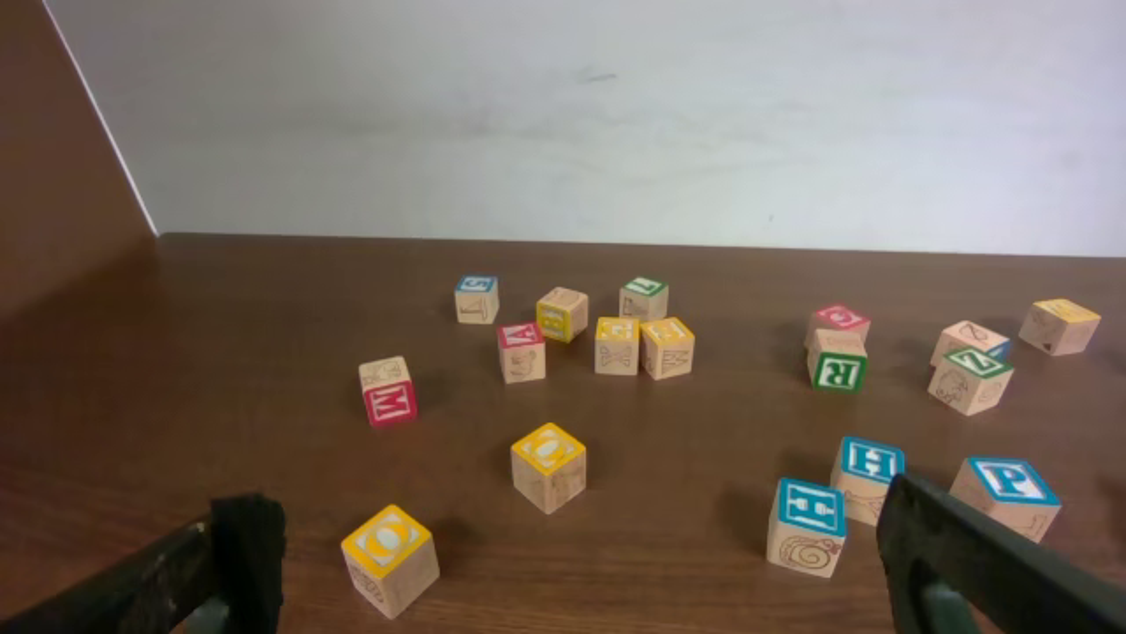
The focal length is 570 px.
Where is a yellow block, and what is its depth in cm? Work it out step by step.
Position in the image: (389, 559)
Endpoints: (358, 591), (423, 526)
Span in pixels = √((423 - 358)² + (591 - 526)²) = 92 px
True span ≈ 4.1 cm
Depth = focal length · true span / span in pixels = 570 · 4.1 / 92 = 25.4 cm
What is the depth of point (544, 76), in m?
0.547
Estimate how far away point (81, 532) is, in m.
0.303
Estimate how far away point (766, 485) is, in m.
0.325
